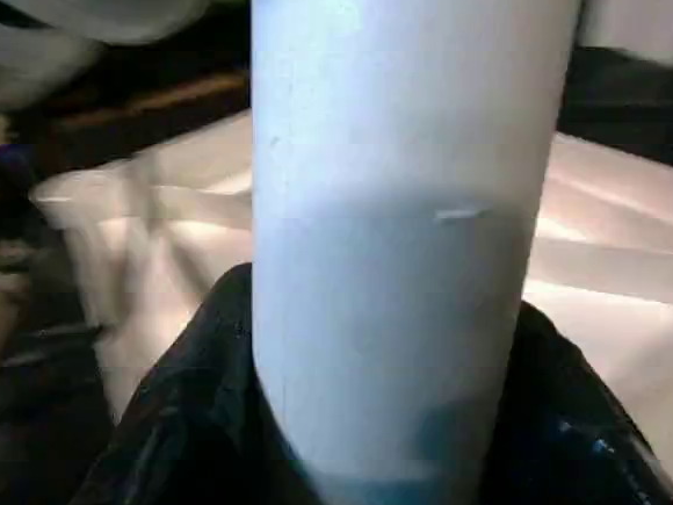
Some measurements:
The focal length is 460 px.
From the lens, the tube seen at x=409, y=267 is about 6.0 cm away.
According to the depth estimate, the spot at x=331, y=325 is 6.3 cm from the camera.
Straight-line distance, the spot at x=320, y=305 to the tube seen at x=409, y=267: 1.3 cm.
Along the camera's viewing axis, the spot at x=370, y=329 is 6.2 cm out.
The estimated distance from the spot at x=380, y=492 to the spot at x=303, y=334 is 2.8 cm.
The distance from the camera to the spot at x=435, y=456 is 7.0 cm.
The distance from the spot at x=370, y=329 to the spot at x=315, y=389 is 1.3 cm.
